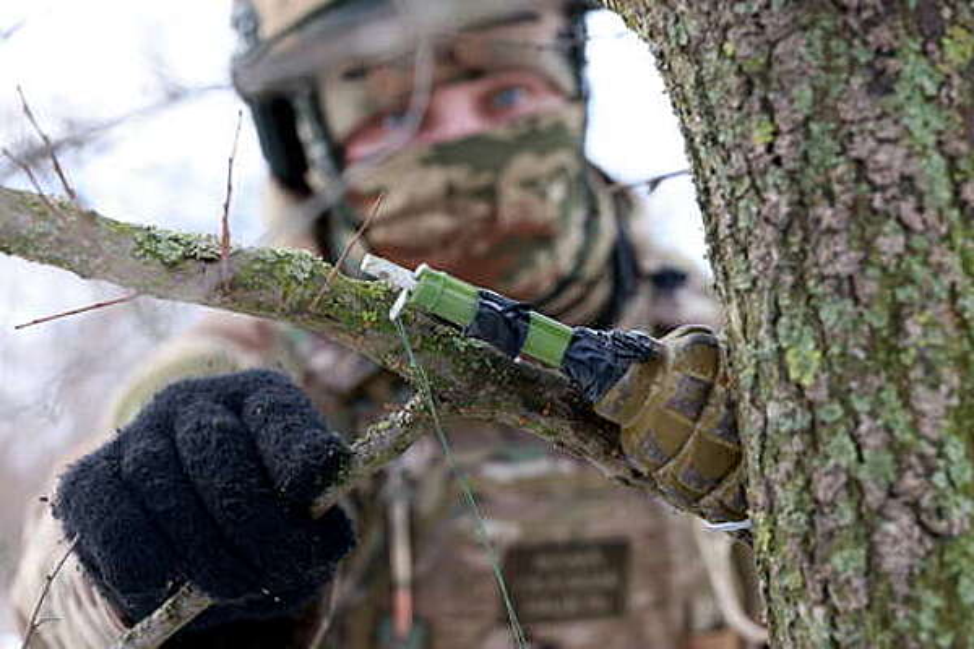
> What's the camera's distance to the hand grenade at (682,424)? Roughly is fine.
Around 585 mm
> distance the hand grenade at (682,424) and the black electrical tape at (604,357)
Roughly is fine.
Around 31 mm
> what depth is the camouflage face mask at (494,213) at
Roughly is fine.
Around 1233 mm
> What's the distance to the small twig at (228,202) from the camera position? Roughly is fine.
Around 558 mm
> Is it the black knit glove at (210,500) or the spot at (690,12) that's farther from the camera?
The black knit glove at (210,500)
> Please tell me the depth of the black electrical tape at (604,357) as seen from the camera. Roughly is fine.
Around 586 mm
